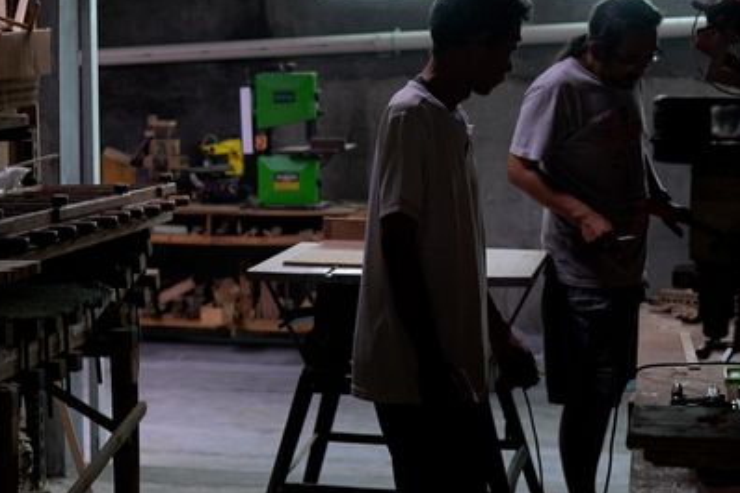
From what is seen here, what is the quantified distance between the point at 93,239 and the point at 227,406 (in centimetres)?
355

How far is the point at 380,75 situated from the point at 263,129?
32.3 inches

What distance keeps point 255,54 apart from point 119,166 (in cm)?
111

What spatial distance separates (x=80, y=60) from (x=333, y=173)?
12.1 feet

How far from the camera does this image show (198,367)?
27.6 feet

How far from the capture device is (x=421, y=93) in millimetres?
3217

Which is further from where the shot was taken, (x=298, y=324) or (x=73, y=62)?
(x=298, y=324)

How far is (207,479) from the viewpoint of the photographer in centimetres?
582

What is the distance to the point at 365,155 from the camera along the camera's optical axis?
936 cm

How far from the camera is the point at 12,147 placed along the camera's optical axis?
5489mm

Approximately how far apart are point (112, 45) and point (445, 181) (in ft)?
22.1

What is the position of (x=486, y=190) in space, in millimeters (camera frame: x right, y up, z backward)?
(732, 352, -9223)

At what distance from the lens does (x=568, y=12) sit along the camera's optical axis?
898 cm

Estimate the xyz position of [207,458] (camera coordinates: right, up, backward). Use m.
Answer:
(-0.69, -0.90, -6.29)

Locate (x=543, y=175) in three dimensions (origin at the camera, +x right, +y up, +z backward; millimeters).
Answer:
(546, 222, -4595)

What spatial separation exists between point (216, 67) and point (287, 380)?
95.3 inches

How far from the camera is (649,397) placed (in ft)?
12.8

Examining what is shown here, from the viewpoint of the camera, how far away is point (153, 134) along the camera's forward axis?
918cm

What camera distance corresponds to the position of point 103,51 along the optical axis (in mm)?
9438

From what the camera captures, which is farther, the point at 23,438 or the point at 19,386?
the point at 23,438

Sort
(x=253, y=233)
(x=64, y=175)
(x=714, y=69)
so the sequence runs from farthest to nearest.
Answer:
(x=253, y=233)
(x=64, y=175)
(x=714, y=69)

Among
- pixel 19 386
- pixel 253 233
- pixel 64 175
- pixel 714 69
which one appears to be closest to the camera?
pixel 19 386

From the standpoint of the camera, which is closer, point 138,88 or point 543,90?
point 543,90
